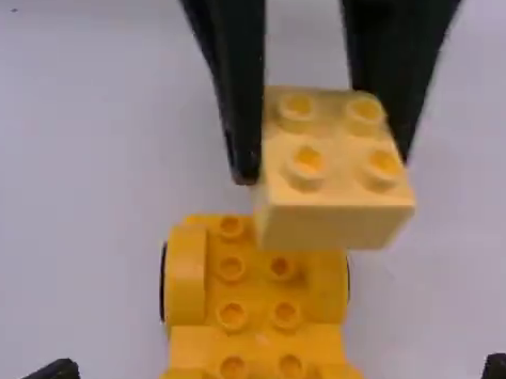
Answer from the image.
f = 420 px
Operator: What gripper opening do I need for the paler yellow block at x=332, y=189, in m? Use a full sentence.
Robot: The span of the paler yellow block at x=332, y=189 from edge to edge is 0.031 m.
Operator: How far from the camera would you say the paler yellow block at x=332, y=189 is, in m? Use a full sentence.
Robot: The range from the camera to the paler yellow block at x=332, y=189 is 0.087 m.
